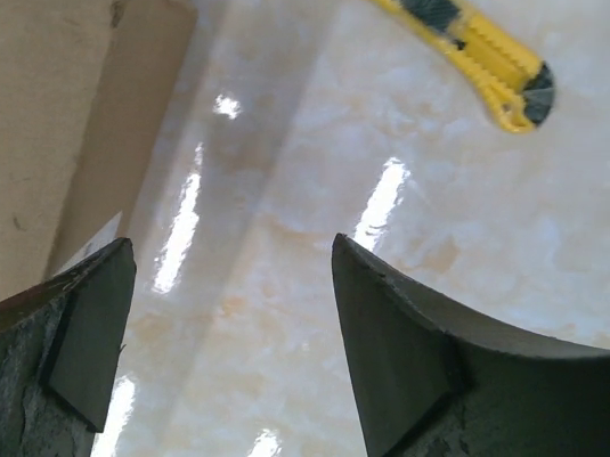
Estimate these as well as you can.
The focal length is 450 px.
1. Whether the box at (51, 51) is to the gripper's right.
nope
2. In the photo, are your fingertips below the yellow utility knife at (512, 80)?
yep
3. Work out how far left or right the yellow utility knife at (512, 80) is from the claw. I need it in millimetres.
right 125 millimetres
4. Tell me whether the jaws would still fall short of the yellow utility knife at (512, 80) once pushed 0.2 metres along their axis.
nope
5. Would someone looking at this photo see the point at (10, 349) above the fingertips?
nope
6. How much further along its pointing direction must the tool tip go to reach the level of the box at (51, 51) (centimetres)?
approximately 2.2 centimetres
